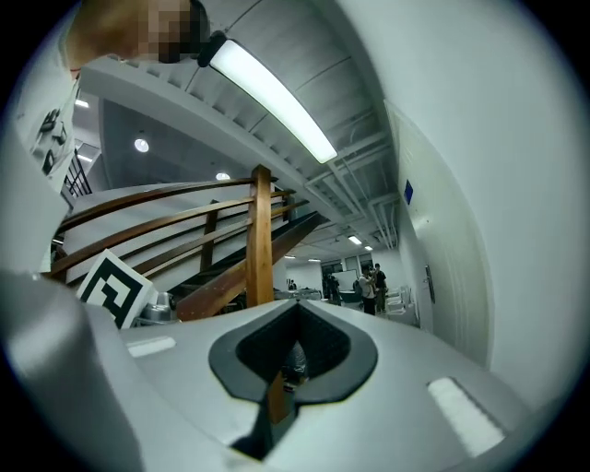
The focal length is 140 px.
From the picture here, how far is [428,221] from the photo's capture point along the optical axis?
0.756 meters

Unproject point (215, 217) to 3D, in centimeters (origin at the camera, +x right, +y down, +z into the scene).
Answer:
(-136.4, -25.8, 206.0)

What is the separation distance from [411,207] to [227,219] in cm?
256.7

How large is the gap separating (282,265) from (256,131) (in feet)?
8.225

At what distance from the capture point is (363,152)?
48.38 inches

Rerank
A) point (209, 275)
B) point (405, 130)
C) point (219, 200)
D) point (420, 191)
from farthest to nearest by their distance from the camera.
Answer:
1. point (219, 200)
2. point (209, 275)
3. point (420, 191)
4. point (405, 130)

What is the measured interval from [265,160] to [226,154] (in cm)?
37.3

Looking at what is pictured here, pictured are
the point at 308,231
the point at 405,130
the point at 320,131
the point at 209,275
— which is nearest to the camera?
the point at 405,130

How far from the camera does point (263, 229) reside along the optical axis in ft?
3.471

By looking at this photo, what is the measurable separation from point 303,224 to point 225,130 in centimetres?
135.6

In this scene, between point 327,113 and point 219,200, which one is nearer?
point 327,113

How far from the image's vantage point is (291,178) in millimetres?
1510

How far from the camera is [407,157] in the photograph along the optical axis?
735 millimetres

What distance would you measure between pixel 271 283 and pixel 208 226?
1616 millimetres

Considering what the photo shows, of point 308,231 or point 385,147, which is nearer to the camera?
point 385,147

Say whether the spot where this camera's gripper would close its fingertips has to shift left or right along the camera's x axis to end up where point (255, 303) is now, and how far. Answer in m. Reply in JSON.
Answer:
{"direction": "left", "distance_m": 0.274}

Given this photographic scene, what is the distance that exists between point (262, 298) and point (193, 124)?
1.385 metres

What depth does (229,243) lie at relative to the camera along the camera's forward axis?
2198 millimetres

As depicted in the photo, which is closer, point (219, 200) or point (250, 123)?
point (250, 123)

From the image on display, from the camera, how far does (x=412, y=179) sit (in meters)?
0.795

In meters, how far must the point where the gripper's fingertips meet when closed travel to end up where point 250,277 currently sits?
0.926

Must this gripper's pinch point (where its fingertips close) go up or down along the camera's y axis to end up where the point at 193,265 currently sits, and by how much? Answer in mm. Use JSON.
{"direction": "down", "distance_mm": 402}

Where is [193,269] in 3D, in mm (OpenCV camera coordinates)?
(-1489, 518, 1650)

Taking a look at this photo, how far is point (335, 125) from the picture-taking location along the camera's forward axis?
1.114 metres

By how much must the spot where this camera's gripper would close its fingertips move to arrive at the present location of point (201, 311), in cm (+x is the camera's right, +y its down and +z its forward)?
(-56.3, 40.5, 54.6)

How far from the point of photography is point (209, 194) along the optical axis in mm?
2039

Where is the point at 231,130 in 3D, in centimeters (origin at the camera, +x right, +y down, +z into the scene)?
(-56.0, -85.4, 93.9)
